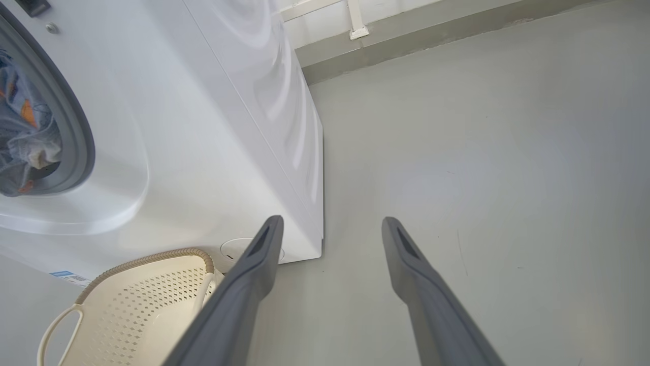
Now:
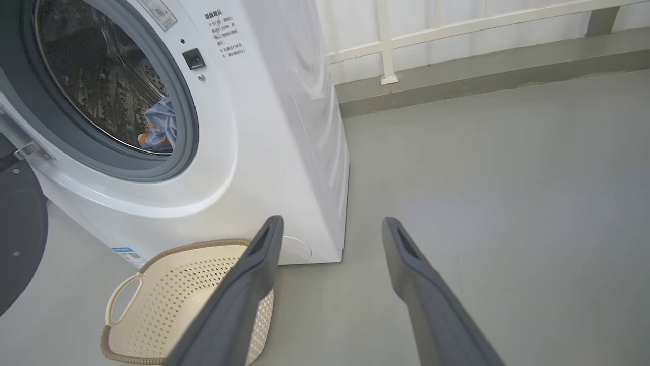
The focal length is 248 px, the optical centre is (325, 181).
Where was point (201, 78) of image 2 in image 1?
[52, 30]
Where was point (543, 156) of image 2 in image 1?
[543, 101]
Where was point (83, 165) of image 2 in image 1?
out of view
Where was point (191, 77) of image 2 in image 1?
[38, 30]
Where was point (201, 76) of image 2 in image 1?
[52, 26]
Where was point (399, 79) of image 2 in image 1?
[370, 30]
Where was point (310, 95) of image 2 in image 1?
[245, 46]
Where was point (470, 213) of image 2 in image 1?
[467, 179]
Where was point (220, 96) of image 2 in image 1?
[91, 55]
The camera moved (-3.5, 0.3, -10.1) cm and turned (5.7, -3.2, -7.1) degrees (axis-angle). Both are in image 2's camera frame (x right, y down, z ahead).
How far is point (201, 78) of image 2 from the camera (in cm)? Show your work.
Same point in image 1: (52, 30)
Lens distortion: too large to triangulate
Estimated depth ≈ 30.4 cm
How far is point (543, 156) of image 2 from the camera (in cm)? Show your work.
Same point in image 1: (543, 101)
Lens distortion: small
Corrected for the turn = (543, 101) rotated by (-5.7, 3.2, 7.1) degrees = (571, 153)
Parallax in x = 571 - 543 = 28 px
Pixels from centre = 571 - 325 = 246 px
Depth = (focal length × move right - pixels from centre × move ahead) / parallax = (248 × (-3.5) - 246 × (-10.1)) / 28 = (-868 - (-2484.6)) / 28 = 1616.6 / 28 = 57.7 cm
